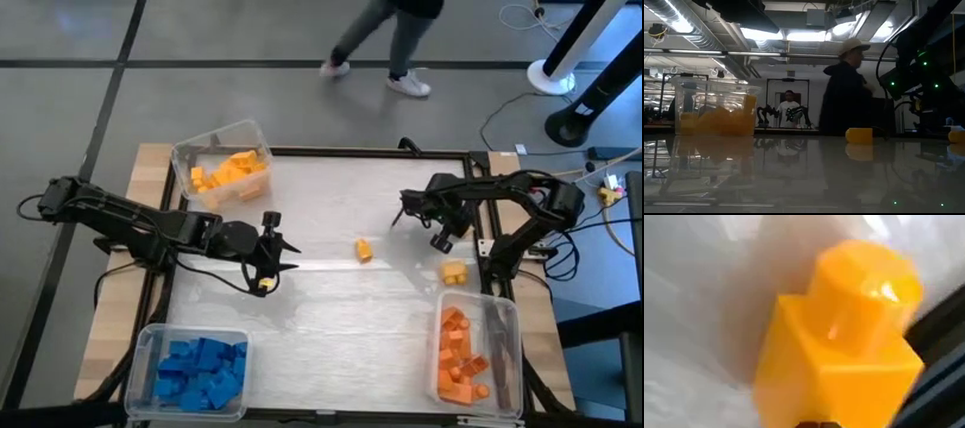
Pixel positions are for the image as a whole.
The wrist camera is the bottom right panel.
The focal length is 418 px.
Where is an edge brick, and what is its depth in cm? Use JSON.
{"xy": [846, 347], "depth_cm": 10.1}
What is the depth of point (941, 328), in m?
0.145
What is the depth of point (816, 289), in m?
0.102
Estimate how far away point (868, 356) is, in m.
0.102
